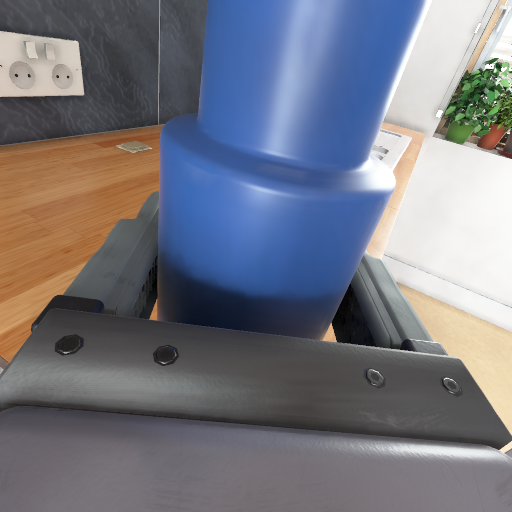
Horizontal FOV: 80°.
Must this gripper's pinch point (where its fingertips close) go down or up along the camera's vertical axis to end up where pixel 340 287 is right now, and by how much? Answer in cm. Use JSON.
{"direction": "down", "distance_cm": 2.2}

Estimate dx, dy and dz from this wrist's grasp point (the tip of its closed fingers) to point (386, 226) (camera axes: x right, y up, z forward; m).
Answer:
(0.234, 0.041, 0.392)

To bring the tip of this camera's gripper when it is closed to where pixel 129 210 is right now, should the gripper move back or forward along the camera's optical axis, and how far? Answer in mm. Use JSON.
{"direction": "forward", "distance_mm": 267}

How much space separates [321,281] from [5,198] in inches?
17.92

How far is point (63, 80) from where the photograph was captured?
53.8cm

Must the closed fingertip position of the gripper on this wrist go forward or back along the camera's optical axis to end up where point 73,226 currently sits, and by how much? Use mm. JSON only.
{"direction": "forward", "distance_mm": 213}

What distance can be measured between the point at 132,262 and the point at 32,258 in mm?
284

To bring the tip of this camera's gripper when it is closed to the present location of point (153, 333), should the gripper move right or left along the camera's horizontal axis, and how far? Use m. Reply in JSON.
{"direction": "left", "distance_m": 0.019}

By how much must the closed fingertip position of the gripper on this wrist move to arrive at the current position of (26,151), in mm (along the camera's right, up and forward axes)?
(-381, 162, 357)

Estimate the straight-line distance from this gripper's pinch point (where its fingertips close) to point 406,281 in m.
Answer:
2.16

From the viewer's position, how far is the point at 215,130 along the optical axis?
80mm

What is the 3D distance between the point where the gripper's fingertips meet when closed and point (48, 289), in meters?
0.23

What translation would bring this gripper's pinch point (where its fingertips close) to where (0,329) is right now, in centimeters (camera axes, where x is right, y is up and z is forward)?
(-19.7, -6.9, 8.6)

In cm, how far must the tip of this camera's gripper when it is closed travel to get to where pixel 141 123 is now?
71.5

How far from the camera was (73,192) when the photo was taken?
43.1 centimetres

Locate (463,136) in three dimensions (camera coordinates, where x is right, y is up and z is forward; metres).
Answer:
(1.106, 0.637, 1.630)

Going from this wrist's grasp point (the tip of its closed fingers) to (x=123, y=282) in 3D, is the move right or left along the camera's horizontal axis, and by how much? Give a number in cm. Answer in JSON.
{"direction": "left", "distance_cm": 3.6}

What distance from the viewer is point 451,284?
6.320 ft

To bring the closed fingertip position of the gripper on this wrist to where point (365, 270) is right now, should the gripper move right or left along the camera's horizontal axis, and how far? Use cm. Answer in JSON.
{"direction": "right", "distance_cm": 4.4}

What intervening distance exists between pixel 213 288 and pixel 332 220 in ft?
0.13
